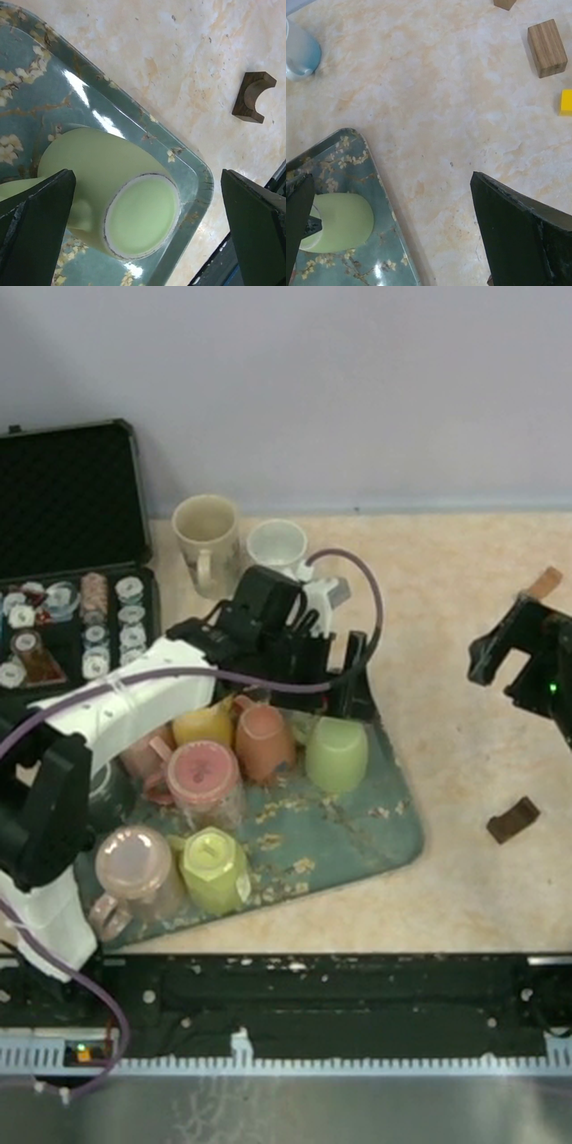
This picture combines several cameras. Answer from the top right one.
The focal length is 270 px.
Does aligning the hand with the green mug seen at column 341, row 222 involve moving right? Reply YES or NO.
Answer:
NO
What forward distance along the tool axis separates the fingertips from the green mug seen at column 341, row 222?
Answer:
about 5.9 cm
